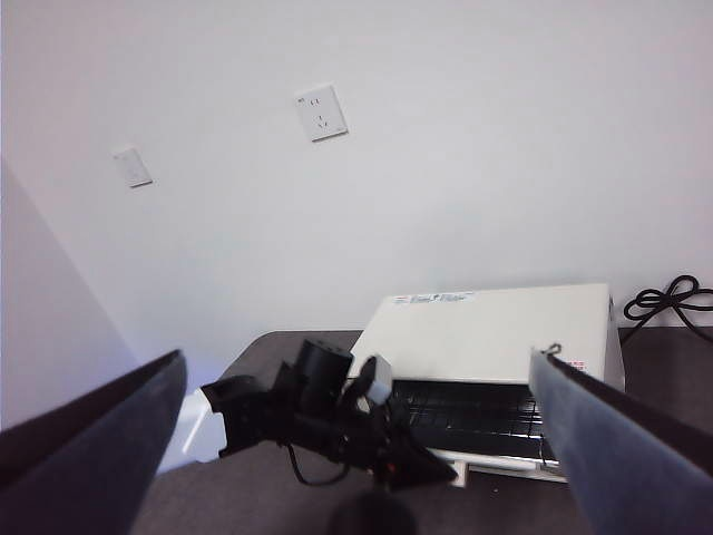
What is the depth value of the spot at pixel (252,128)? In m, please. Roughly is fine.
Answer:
1.02
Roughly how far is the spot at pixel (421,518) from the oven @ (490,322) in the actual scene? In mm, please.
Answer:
294
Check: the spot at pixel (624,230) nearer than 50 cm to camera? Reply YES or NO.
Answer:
NO
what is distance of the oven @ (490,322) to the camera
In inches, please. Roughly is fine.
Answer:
28
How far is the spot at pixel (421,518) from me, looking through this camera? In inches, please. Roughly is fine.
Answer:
28
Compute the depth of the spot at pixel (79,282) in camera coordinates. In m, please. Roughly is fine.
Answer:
1.55
